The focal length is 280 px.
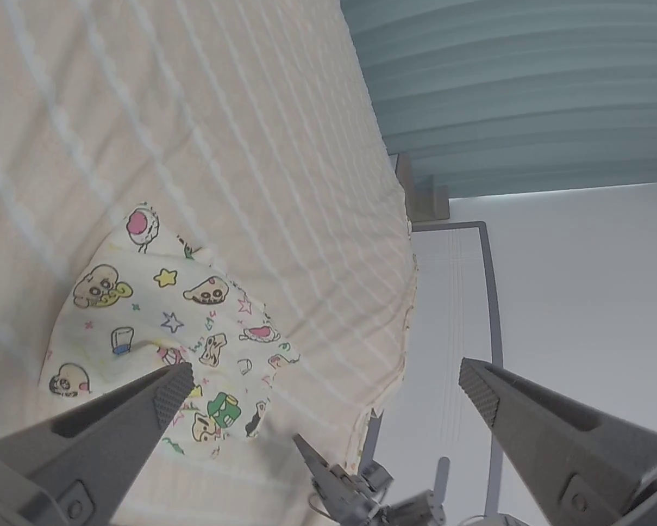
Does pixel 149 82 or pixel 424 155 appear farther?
pixel 424 155

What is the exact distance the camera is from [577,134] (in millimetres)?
1166

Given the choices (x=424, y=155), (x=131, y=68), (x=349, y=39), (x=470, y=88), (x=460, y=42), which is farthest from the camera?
(x=424, y=155)

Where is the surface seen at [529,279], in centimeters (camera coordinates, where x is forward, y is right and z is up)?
(115.0, 93.0, -9.9)

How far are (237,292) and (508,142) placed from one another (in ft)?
5.633

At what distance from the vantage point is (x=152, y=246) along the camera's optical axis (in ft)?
0.838

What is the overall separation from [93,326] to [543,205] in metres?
1.953

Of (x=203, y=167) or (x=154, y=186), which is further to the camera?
(x=203, y=167)

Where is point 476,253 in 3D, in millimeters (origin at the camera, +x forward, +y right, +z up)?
(1351, 758, 35)

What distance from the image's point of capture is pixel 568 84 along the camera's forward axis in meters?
0.989

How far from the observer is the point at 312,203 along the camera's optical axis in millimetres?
612

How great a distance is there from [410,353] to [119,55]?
1.213 m

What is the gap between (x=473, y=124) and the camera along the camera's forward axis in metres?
1.365

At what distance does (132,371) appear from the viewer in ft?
0.729

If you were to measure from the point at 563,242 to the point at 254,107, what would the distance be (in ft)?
5.124

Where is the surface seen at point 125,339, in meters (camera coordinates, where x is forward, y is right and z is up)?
(0.220, -0.182, -0.074)

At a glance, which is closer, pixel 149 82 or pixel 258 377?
pixel 149 82

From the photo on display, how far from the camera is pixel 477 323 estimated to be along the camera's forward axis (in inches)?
43.17

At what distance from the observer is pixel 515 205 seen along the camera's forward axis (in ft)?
4.905

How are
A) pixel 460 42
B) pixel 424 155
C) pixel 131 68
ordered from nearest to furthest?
pixel 131 68 → pixel 460 42 → pixel 424 155

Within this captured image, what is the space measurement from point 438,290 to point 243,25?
4.085 feet

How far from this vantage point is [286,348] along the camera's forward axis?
0.411 meters

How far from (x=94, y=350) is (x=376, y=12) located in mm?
1613
